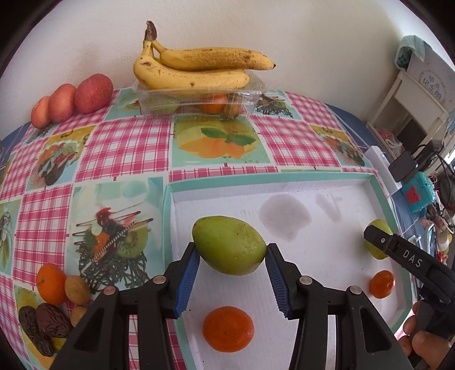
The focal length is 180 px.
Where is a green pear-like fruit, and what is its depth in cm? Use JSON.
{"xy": [229, 244], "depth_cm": 9.8}
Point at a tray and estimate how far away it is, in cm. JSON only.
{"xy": [337, 206], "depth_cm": 19.2}
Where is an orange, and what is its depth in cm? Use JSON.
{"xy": [228, 328], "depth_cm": 9.0}
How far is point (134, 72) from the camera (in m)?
0.152
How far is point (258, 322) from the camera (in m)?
0.117
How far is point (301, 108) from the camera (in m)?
0.319
